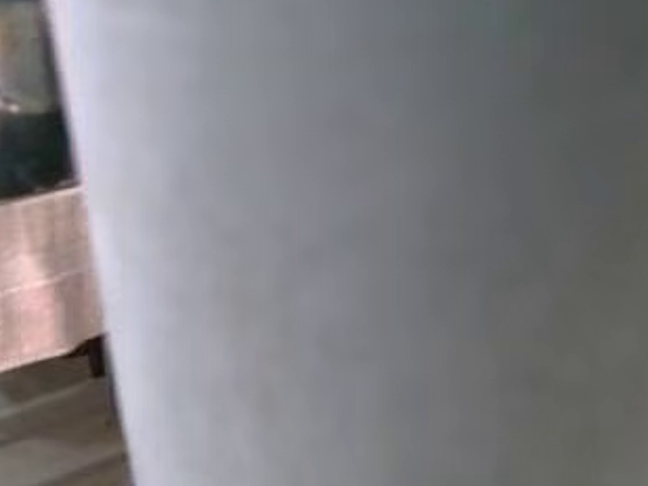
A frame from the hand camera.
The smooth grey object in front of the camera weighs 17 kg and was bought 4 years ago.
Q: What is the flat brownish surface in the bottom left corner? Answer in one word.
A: Floor
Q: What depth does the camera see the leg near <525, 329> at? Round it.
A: 5cm
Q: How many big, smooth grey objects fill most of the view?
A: There is one big, smooth grey object.
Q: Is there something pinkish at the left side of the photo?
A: Yes, there is something pinkish at the left side.
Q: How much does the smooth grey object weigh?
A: The smooth grey object weighs 17 kg.
